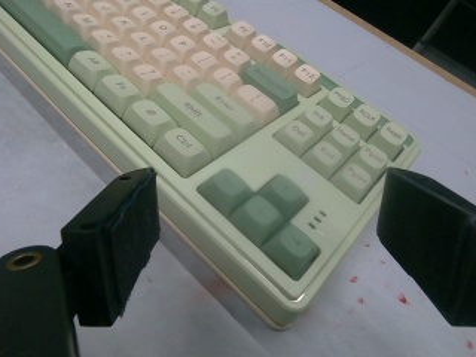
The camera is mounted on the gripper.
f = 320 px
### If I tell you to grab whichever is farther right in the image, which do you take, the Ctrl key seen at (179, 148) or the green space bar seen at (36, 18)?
The Ctrl key

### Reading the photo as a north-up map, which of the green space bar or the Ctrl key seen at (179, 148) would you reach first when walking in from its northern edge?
The green space bar

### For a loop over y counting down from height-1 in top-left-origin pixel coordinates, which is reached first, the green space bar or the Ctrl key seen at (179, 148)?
The Ctrl key

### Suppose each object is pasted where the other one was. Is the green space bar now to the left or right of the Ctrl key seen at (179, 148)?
Right

